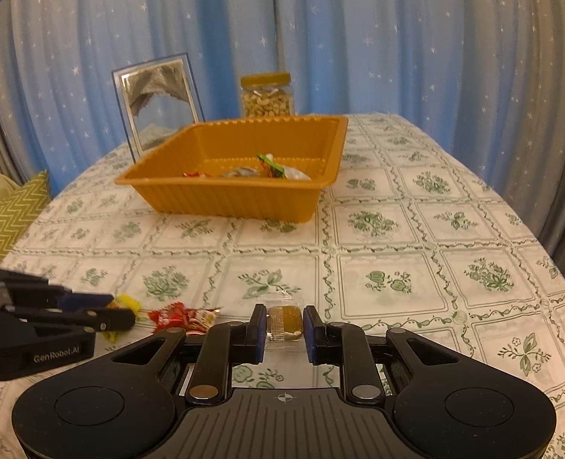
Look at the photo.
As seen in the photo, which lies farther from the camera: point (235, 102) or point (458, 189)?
Of point (235, 102) and point (458, 189), the more remote from the camera is point (235, 102).
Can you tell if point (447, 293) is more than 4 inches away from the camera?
yes
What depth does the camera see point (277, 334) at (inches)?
The distance between the lens and point (277, 334) is 4.8 inches.
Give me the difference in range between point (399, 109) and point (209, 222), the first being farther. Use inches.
The extra depth of point (399, 109) over point (209, 222) is 15.2 inches.
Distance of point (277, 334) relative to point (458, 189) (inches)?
The Euclidean distance from point (458, 189) to point (277, 334) measures 13.2 inches.
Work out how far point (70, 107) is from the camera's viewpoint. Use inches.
In this image, the depth of point (70, 107) is roughly 28.7 inches.
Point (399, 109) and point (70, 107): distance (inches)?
In the real scene, point (399, 109) and point (70, 107) are separated by 44.3 inches, point to point.
